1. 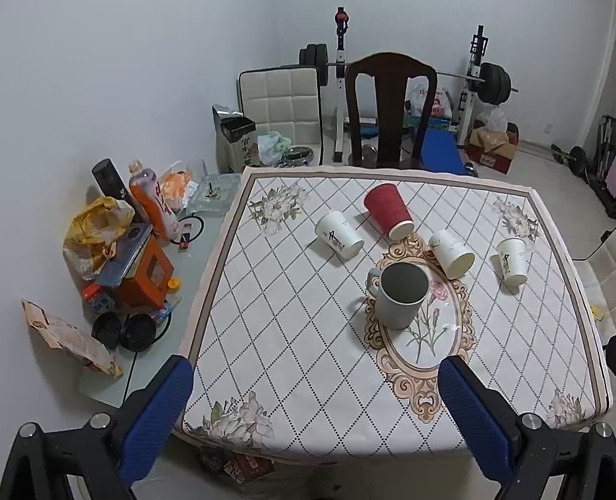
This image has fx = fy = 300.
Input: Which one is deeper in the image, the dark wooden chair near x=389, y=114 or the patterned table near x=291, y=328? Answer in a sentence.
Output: It's the dark wooden chair.
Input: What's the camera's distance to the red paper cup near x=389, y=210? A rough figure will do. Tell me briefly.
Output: Around 627 millimetres.
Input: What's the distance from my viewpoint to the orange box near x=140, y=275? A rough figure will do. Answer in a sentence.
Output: The camera is 516 millimetres from the orange box near x=140, y=275.
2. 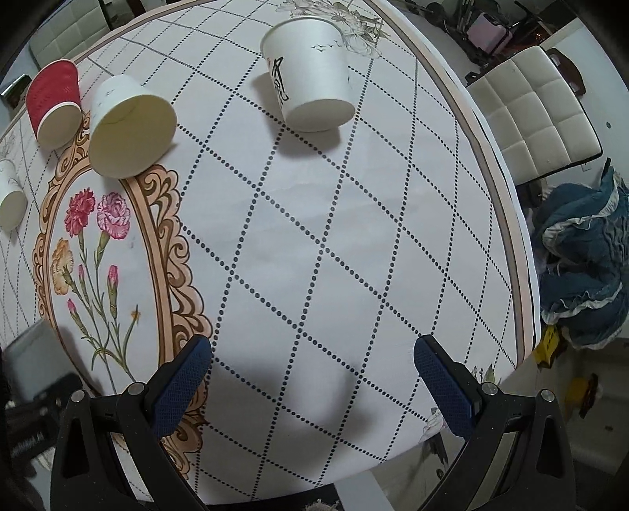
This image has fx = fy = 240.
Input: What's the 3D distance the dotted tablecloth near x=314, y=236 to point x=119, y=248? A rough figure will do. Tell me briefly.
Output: Just about 161 millimetres.
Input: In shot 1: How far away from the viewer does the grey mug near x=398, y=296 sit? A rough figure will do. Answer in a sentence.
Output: Its depth is about 494 millimetres.
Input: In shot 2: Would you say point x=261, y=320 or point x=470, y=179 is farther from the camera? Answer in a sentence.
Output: Point x=470, y=179, it's more distant.
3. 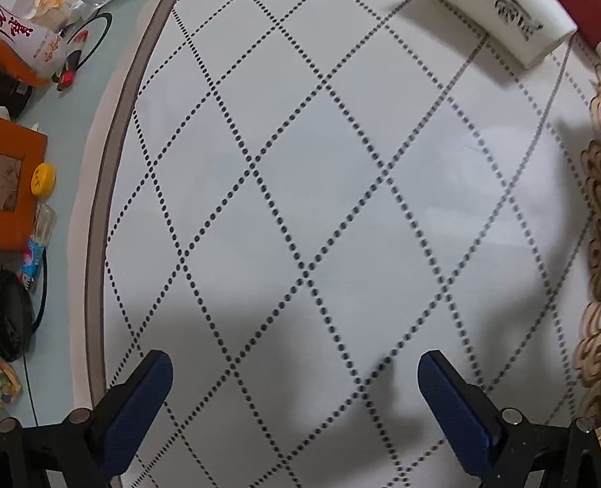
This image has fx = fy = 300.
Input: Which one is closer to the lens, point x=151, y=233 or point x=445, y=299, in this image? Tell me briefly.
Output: Point x=445, y=299.
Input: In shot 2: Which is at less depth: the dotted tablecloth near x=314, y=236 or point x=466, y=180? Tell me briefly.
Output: The dotted tablecloth near x=314, y=236, it seems.
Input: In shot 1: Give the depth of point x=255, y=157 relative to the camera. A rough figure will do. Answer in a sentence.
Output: Point x=255, y=157 sits about 1296 millimetres away.
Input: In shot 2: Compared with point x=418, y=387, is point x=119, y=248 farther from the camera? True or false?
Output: false
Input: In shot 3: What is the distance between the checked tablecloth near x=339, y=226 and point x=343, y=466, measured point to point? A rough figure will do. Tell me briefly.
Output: Around 131 millimetres.
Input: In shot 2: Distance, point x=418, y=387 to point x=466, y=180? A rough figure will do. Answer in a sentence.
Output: That's roughly 213 millimetres.
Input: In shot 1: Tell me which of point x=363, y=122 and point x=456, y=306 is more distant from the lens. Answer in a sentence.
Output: It's point x=363, y=122.
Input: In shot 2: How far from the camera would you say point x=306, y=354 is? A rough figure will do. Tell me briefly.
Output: 172 millimetres.
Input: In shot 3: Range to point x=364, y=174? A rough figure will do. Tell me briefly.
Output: Maybe 145 millimetres.
